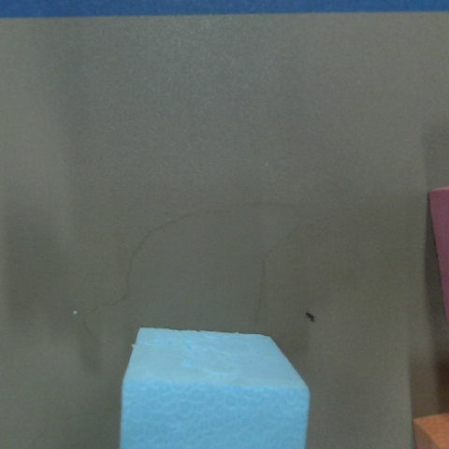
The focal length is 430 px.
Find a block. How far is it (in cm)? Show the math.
Location: (203, 390)
Edges: (123, 388), (307, 388)
Size in the image = 307 - 123 = 184 px
Physical size ≈ 5.6 cm
Depth = focal length · physical size / size in the image = 430 · 5.6 / 184 = 13.1 cm
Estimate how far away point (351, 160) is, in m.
0.192
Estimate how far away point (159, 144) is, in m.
0.193
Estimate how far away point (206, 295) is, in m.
0.195
